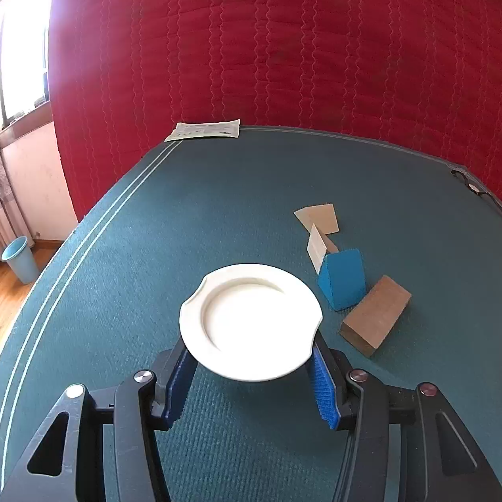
- Stitching this image onto the right end of a panorama, would the blue block at [341, 279] sit nearer the stitch line than the far edge?
- no
- After spinning the image half a turn, is the blue block at [341, 279] on the left-hand side?
- yes
